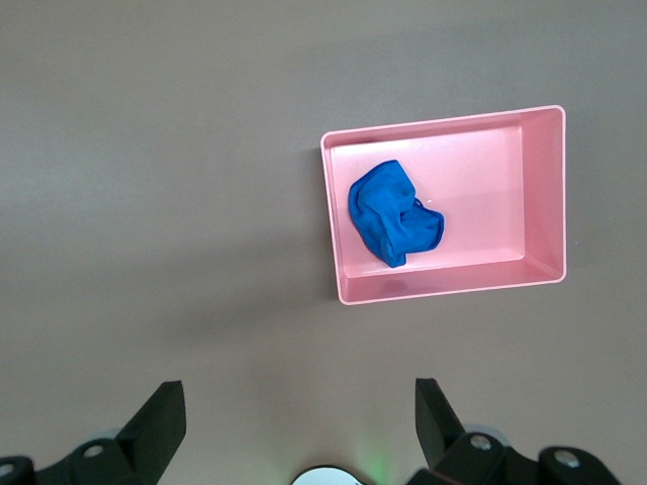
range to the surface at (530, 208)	608 millimetres
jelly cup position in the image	Not in the image
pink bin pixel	(546, 192)
